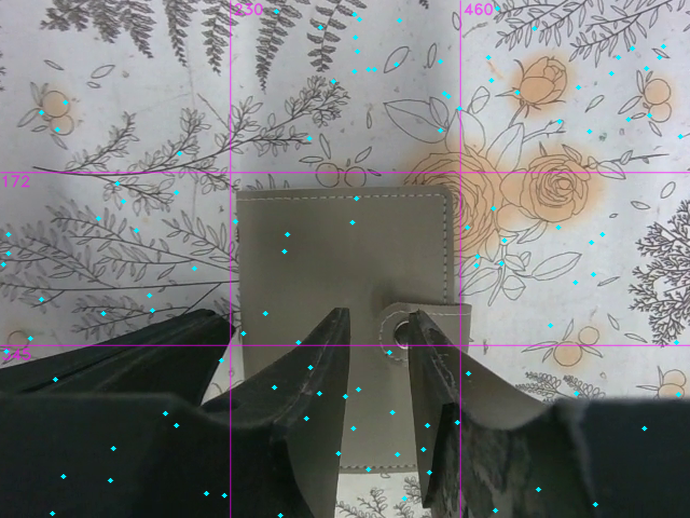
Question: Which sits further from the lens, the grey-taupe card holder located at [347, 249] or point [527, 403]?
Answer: The grey-taupe card holder located at [347, 249]

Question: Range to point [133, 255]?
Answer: 7.4 inches

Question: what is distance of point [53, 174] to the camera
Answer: 7.3 inches

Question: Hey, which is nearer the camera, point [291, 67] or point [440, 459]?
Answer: Point [440, 459]

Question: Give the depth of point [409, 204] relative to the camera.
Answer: 6.7 inches

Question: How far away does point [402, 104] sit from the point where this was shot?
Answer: 6.9 inches

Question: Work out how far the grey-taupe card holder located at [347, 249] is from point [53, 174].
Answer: 4.6 inches

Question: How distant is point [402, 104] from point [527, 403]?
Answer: 5.1 inches

